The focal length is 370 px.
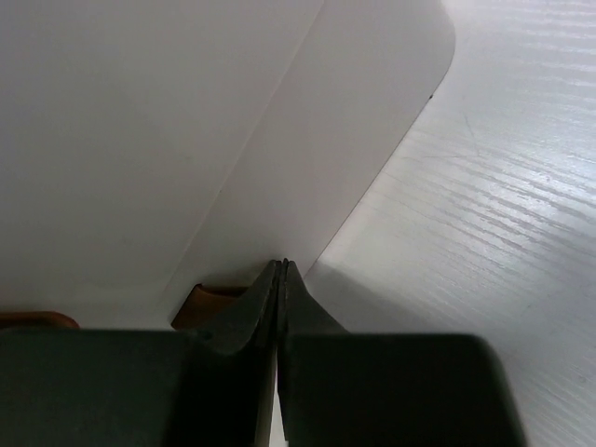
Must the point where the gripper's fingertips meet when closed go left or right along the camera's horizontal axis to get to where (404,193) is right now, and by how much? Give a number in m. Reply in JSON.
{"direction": "right", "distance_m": 0.048}

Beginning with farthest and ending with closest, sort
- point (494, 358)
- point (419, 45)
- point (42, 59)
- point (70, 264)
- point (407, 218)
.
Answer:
point (407, 218)
point (419, 45)
point (70, 264)
point (42, 59)
point (494, 358)

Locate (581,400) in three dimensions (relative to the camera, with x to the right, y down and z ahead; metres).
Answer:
(0.085, 0.052, 0.109)

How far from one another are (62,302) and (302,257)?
88 millimetres

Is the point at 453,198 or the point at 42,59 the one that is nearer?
the point at 42,59

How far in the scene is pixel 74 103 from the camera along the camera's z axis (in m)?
0.07

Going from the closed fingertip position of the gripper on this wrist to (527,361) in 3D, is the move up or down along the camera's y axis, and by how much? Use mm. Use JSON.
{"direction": "down", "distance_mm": 26}

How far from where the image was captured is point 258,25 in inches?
3.28

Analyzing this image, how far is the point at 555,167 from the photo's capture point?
0.11 metres

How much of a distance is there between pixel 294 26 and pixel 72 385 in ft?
0.29

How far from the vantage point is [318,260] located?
0.16 metres

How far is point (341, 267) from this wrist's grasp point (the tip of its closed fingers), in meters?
0.03

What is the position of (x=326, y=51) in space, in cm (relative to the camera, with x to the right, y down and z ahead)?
(0.8, -4.8, 9.9)

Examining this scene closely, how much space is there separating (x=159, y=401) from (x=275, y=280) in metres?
0.09

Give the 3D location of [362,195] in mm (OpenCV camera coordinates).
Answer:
(27, -14, 153)

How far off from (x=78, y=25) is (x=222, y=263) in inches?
3.22

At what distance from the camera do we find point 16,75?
0.06 m

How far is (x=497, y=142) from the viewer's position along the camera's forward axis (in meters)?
0.12

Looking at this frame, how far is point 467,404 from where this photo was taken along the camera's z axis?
3.0 centimetres

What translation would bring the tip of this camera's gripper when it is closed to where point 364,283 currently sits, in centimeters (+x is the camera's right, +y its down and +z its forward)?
(3.3, 0.6, 0.0)

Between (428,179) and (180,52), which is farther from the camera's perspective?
(428,179)

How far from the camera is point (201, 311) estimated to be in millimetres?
132

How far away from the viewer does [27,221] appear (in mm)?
81

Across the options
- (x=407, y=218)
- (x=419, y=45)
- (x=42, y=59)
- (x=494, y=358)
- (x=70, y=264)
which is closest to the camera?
(x=494, y=358)

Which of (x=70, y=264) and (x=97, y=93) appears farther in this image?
(x=70, y=264)

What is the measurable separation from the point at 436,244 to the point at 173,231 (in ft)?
0.30

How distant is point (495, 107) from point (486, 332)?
78mm
